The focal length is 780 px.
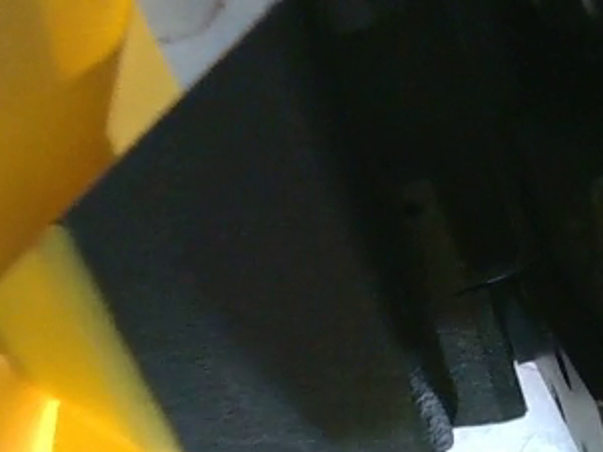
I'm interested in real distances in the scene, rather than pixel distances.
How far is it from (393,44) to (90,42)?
0.069 metres

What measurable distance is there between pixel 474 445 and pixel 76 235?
14.8 cm

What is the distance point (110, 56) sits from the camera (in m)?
0.139

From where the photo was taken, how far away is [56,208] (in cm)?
13.2

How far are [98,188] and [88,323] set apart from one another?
18mm

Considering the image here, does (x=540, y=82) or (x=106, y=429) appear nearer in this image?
(x=540, y=82)

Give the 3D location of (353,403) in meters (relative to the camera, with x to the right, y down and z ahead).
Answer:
(0.006, 0.022, 0.096)

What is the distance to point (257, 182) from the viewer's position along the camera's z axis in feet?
0.289

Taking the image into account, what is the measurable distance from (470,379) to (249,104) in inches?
1.76

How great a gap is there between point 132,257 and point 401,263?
32 mm

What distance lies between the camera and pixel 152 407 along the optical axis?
9.9 cm

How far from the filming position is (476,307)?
0.314ft

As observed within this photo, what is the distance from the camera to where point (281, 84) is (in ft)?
0.278

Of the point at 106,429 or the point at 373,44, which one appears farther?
the point at 106,429

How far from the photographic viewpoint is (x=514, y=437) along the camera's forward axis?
0.220 m

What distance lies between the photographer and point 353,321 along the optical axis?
0.092 metres

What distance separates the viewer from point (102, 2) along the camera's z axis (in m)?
0.138

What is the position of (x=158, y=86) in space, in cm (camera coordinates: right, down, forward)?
(-2.6, -2.5, 14.5)

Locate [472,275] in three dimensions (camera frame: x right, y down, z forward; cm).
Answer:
(2.1, 0.6, 9.5)
